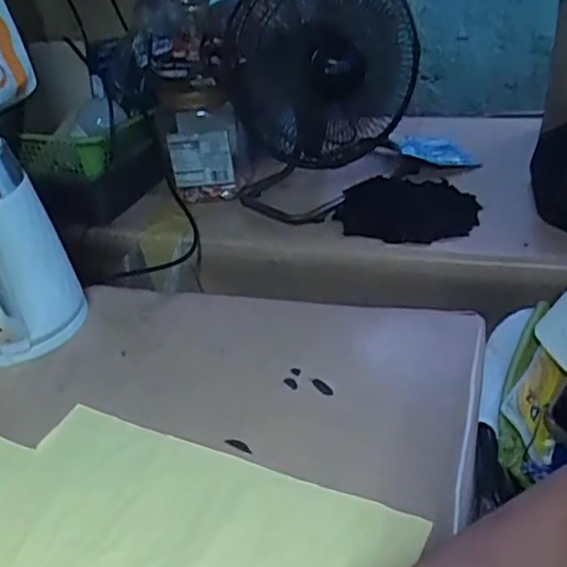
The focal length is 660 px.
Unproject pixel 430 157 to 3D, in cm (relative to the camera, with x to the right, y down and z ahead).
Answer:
(23.8, -20.4, 107.4)

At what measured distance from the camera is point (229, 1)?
93.3 centimetres

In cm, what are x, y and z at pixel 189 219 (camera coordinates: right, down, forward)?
(-14.0, -9.5, 97.7)

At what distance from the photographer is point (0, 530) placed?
51.7 centimetres

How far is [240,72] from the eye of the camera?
3.168 feet

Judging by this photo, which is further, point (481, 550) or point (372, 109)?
point (372, 109)

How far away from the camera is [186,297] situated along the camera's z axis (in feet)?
2.545

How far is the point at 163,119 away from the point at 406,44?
1.257 ft

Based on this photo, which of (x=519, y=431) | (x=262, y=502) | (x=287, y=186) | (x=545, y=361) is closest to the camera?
(x=262, y=502)

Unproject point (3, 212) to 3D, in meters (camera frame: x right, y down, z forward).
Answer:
(-0.278, -0.070, 0.653)

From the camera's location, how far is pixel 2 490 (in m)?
0.554

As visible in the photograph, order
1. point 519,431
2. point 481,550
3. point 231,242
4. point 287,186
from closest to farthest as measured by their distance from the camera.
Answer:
point 481,550 < point 519,431 < point 231,242 < point 287,186

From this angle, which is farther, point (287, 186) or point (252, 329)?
point (287, 186)

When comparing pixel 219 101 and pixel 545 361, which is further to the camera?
pixel 219 101

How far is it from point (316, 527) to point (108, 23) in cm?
95.5

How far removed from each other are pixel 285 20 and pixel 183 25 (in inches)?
6.22

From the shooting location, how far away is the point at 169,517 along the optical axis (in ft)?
1.670

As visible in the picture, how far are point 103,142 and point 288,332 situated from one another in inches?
16.69

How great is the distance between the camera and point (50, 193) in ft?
3.425

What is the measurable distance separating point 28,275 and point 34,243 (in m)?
0.037

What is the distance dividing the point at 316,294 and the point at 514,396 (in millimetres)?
360

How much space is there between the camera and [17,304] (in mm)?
672

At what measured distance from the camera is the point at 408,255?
849 mm
